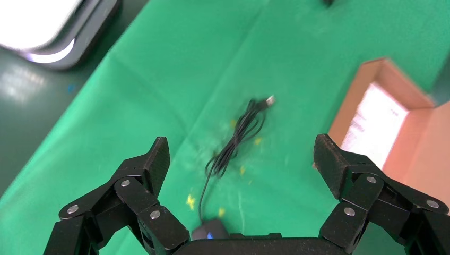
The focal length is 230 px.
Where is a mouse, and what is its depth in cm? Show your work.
Position in the image: (211, 230)
Endpoints: (194, 230), (225, 228)
Size in the image = √((225 - 194)² + (230 - 228)²) = 31 px
Real size ≈ 5.3 cm
Depth = focal length × real size / size in the image = 230 × 5.3 / 31 = 39.3 cm
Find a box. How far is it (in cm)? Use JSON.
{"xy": [389, 127], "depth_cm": 51.0}
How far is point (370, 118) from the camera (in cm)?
48.9
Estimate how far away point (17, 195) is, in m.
0.301
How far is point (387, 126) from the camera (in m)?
0.507
